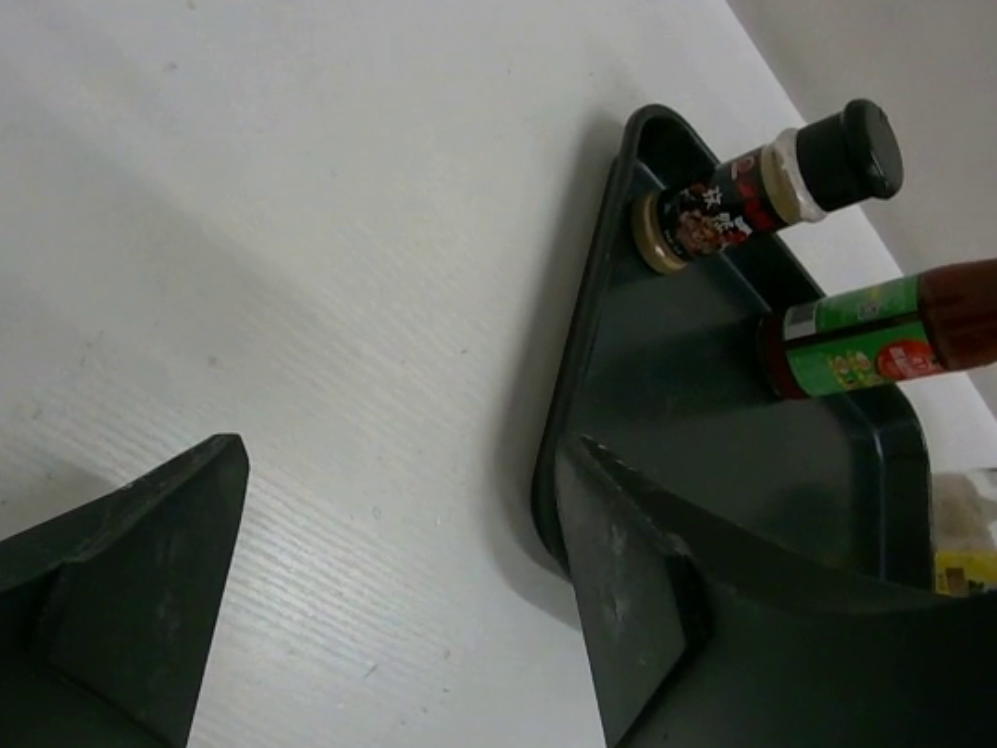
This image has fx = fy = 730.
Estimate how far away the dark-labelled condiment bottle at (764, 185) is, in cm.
30.3
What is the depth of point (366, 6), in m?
0.27
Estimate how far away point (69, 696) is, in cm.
7.7
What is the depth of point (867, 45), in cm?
50.4
